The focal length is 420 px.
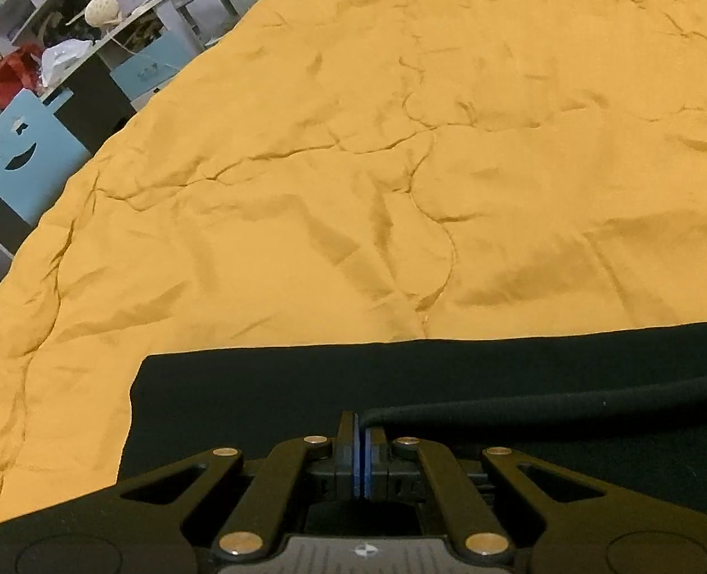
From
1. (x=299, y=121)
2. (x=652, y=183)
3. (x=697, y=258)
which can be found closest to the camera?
(x=697, y=258)

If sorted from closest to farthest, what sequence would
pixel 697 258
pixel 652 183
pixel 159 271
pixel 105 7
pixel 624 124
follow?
1. pixel 697 258
2. pixel 652 183
3. pixel 624 124
4. pixel 159 271
5. pixel 105 7

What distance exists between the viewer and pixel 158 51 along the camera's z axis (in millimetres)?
1432

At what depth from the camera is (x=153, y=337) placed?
279 millimetres

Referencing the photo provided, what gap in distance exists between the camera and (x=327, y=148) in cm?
33.9

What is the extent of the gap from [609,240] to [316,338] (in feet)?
0.57

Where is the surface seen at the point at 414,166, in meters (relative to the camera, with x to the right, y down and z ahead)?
(0.044, -0.089, 0.294)

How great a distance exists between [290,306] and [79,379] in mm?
199

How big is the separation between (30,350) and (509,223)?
44.1cm

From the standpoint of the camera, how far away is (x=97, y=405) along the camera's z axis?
25.9 cm

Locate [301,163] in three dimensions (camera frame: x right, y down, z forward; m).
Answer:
(-0.043, -0.103, 0.334)

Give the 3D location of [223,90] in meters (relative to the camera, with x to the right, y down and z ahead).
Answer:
(-0.170, -0.260, 0.484)

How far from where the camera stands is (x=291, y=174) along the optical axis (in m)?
0.33

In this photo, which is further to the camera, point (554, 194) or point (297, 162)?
point (297, 162)

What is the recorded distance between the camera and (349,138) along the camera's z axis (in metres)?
0.34

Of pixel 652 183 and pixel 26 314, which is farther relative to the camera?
pixel 26 314

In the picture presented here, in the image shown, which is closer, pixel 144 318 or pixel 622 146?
pixel 622 146

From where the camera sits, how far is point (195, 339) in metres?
0.26

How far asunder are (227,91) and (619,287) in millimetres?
493

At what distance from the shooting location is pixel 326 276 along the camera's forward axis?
0.26 m

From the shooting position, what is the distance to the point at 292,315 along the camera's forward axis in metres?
0.25

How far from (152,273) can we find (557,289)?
30.3 cm

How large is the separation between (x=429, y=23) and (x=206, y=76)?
32.1 centimetres
